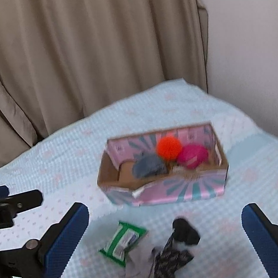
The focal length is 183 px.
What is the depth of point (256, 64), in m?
0.626
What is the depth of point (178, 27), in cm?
80.6
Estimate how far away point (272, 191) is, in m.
0.409
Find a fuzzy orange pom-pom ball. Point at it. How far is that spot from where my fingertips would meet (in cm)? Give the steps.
Where the fingertips would meet: pixel (164, 204), depth ≈ 12.9 cm
Fuzzy orange pom-pom ball: pixel (169, 146), depth ≈ 49.5 cm
Ahead = object depth − fingertip depth = 49.5 − 12.9 = 36.6 cm
Right of the fingertips ≈ 1.6 cm
Down from the fingertips ≈ -5.7 cm
Straight-line distance = √(ahead² + right² + down²) = √(36.6² + 1.6² + (-5.7)²) = 37.1 cm
